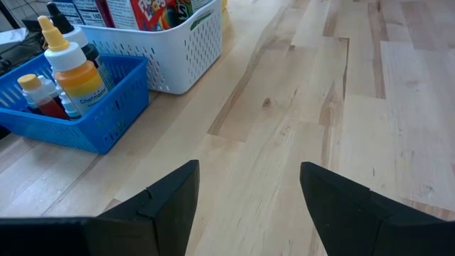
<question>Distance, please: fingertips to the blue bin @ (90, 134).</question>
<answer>16.6 cm.</answer>
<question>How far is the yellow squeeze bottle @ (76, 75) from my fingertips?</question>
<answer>18.4 cm.</answer>
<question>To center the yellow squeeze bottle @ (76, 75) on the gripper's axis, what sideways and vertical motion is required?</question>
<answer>Left by 14.6 cm; up by 3.2 cm.</answer>
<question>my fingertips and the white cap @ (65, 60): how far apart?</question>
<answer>18.7 cm.</answer>
